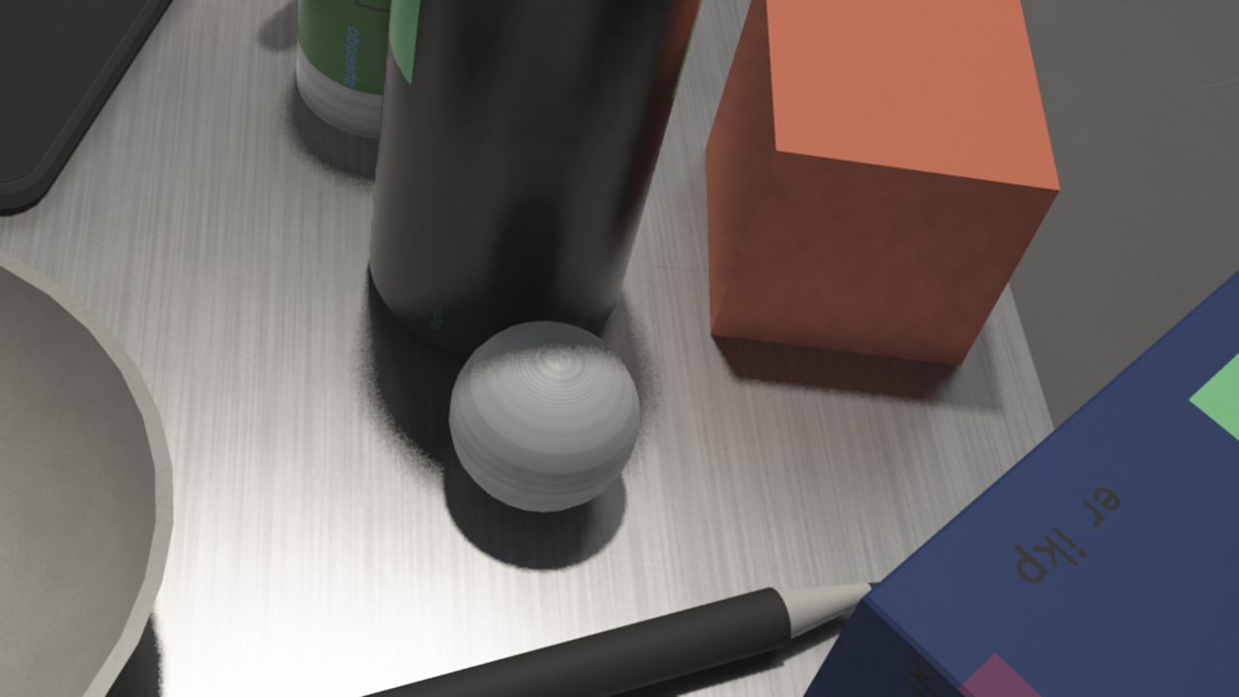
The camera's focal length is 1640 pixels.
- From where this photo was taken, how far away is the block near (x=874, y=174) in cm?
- 34.9 cm, roughly.
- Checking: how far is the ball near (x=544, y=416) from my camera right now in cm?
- It's about 32.5 cm away.
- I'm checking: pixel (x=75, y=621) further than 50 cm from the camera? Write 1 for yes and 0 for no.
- 0
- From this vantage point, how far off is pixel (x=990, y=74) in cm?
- Approximately 37.2 cm.
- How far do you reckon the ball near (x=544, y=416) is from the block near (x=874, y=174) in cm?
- Roughly 8.9 cm.
